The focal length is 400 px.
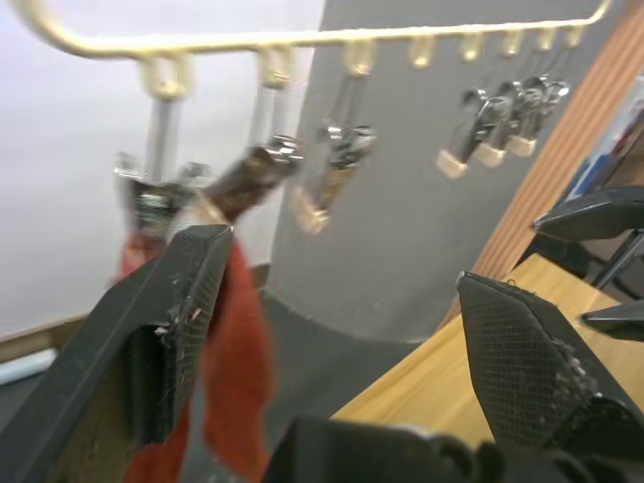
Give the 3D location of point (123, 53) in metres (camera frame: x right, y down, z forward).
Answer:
(-0.053, -0.050, 0.104)

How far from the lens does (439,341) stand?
0.398 meters

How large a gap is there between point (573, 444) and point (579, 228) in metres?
0.153

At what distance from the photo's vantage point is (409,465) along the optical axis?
50mm

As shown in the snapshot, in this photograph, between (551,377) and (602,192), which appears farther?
(602,192)

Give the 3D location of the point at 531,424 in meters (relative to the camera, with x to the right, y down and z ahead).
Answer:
(0.038, 0.033, 0.071)

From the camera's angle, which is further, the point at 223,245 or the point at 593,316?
the point at 593,316

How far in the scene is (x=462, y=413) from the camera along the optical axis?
1.087 feet

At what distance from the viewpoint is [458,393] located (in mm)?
348

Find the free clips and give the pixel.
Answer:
[493, 122]

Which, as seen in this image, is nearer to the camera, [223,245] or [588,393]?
[588,393]

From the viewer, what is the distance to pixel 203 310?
0.246ft

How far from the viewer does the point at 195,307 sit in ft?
0.229

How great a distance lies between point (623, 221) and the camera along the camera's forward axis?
17.4 centimetres

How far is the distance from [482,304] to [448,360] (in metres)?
0.312

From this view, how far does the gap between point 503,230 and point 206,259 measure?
54.4cm

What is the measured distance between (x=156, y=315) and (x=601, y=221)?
19.4 cm

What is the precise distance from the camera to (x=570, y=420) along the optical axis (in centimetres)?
6.4
